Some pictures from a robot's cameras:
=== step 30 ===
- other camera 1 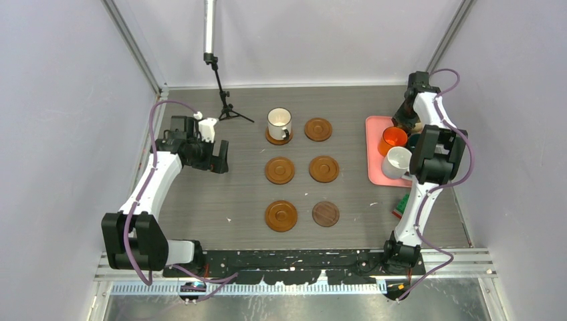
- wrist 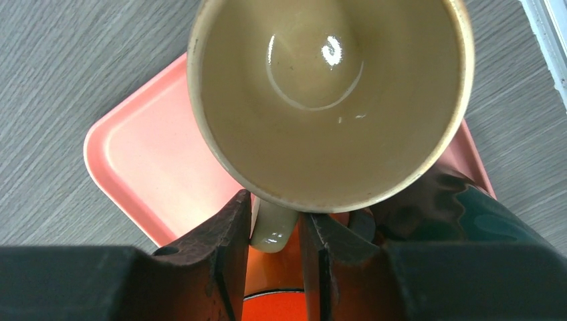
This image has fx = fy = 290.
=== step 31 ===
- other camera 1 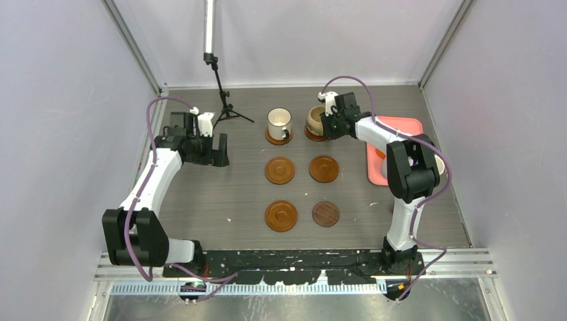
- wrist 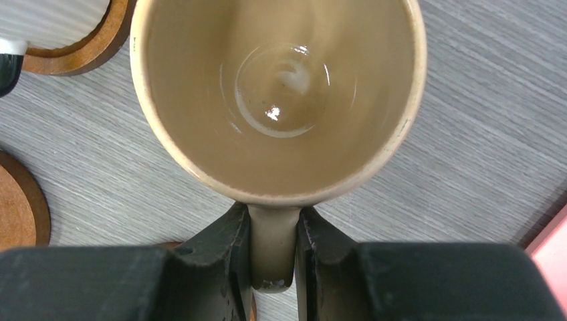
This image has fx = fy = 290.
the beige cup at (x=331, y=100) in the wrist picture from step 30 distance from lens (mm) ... 140
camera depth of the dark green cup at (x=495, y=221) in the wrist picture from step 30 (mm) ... 122
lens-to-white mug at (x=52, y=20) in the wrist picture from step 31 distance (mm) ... 140
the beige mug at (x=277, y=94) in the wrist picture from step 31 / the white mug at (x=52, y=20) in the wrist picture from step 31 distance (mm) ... 115
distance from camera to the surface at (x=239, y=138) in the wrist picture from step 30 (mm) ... 110
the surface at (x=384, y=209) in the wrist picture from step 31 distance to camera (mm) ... 191
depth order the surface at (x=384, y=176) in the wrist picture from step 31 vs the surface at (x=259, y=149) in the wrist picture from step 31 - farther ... surface at (x=384, y=176) in the wrist picture from step 31
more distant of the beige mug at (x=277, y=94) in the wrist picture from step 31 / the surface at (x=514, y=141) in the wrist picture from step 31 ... surface at (x=514, y=141) in the wrist picture from step 31
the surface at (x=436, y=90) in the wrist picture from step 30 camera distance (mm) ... 88
